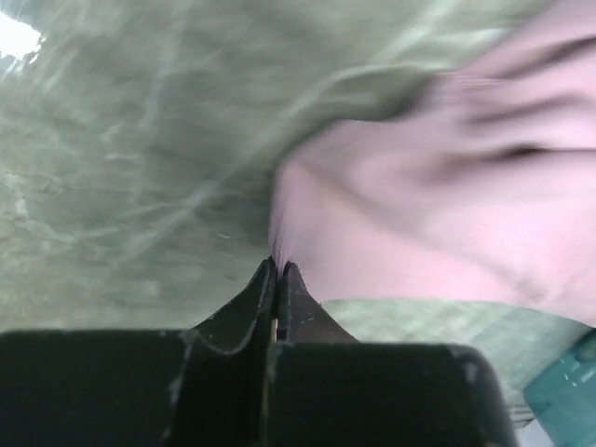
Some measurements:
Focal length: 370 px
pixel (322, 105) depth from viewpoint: 5.4 inches
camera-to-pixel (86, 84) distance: 4.1 inches
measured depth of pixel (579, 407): 18.3 inches
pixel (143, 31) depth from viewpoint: 4.0 inches
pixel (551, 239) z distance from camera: 9.3 inches
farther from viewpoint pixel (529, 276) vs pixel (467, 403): pixel (529, 276)
